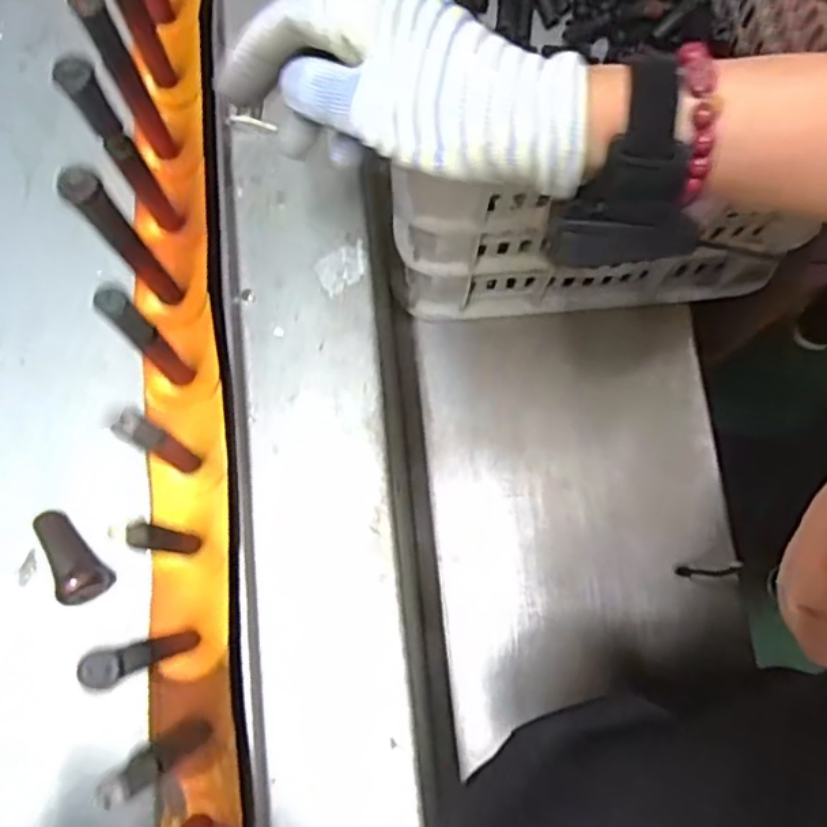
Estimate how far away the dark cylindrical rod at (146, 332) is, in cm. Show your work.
Opposite edges: (97, 288), (191, 382)
Real span ≈ 7.1 cm
Span in pixels = √((191 - 97)² + (382 - 288)²) = 133 px
Focal length ≈ 770 px
Depth = focal length × real span / span in pixels = 770 × 7.1 / 133 = 41.1 cm
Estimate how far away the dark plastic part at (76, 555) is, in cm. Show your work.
Opposite edges: (35, 517), (101, 595)
Real span ≈ 6.1 cm
Span in pixels = √((101 - 35)² + (595 - 517)²) = 102 px
Depth = focal length × real span / span in pixels = 770 × 6.1 / 102 = 46.0 cm
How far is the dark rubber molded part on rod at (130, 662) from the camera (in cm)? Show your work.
Opposite edges: (79, 683), (193, 629)
Real span ≈ 6.1 cm
Span in pixels = √((193 - 79)² + (683 - 629)²) = 126 px
Depth = focal length × real span / span in pixels = 770 × 6.1 / 126 = 37.3 cm
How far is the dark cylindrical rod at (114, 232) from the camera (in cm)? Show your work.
Opposite edges: (61, 168), (183, 294)
Real span ≈ 9.5 cm
Span in pixels = √((183 - 61)² + (294 - 168)²) = 175 px
Depth = focal length × real span / span in pixels = 770 × 9.5 / 175 = 41.8 cm
